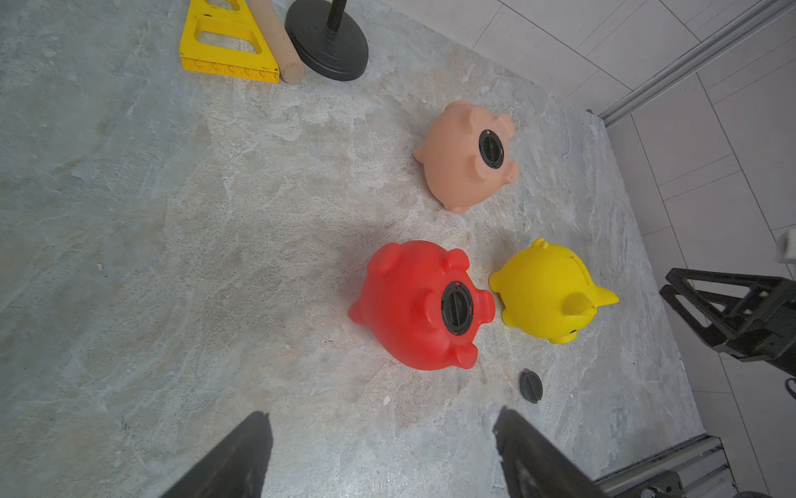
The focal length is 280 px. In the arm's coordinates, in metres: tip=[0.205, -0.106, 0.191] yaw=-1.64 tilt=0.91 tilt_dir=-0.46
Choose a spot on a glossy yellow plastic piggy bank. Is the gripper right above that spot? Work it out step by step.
Glossy yellow plastic piggy bank: pixel (548, 291)
Spot straight below the gripper: (296, 389)
Error right in the image ≈ 0.277 m
Error up in the image ≈ 0.096 m
Image right, in the arm's axes = (cos(yaw), sin(yaw)) = (cos(-1.64), sin(-1.64)) = (-0.069, -0.998)
Image up, in the arm's axes = (-sin(yaw), cos(yaw)) = (0.998, -0.069)
Move = error right · image right + error up · image up = 0.277 · (-0.069, -0.998) + 0.096 · (0.998, -0.069) = (0.077, -0.283) m
Target = tip + move = (0.205, -0.106) + (0.077, -0.283) = (0.282, -0.389) m
Distance to move = √(0.077² + (-0.283)²) = 0.293 m
Lined up (within 0.02 m)? 0.293 ≥ 0.02, so no
